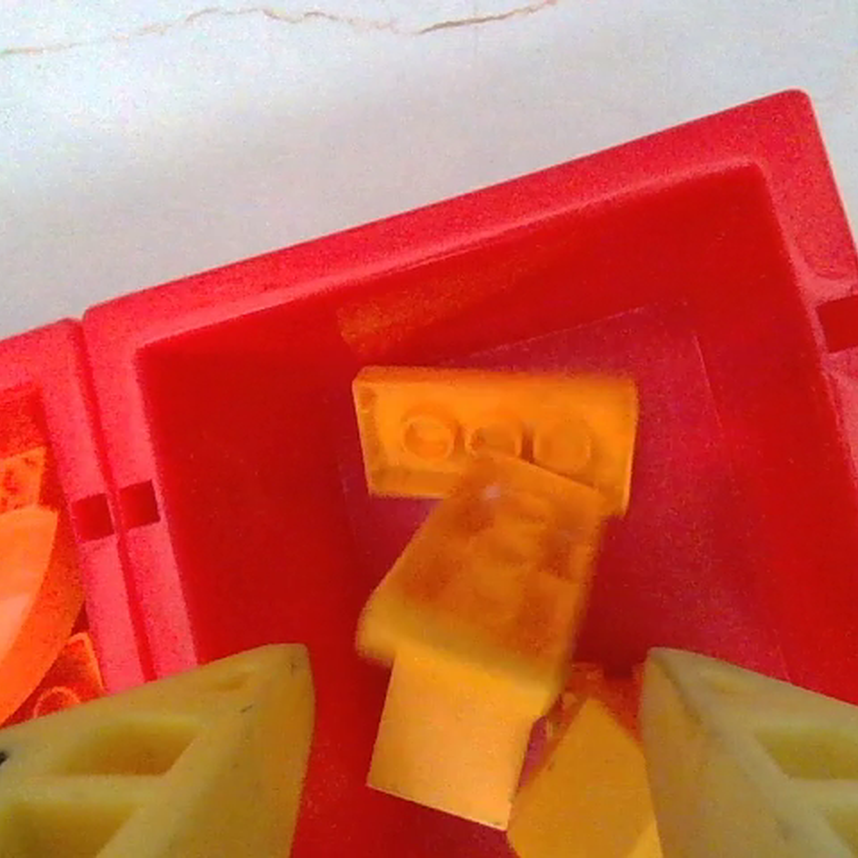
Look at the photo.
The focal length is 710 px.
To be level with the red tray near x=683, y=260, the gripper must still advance 7.2 cm.
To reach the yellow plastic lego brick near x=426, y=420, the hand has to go left.
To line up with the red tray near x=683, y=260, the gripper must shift right.
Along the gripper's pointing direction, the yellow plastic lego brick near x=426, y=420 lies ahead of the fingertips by 6.7 cm.
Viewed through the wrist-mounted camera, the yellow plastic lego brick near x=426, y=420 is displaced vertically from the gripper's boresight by 0.6 cm up.
